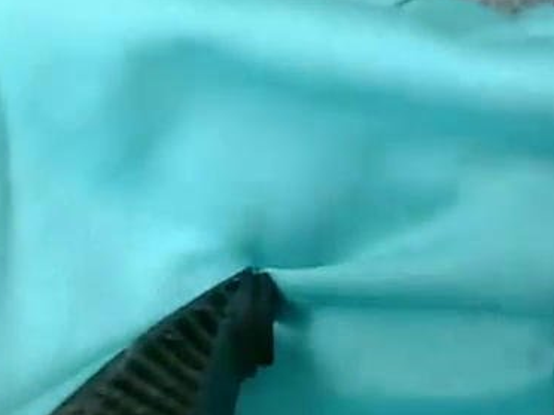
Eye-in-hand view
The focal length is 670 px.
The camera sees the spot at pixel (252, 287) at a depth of 121 mm.
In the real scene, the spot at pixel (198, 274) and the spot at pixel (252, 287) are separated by 18 mm, point to point.
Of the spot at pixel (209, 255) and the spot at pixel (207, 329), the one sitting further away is the spot at pixel (209, 255).
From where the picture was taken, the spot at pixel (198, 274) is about 136 mm away.
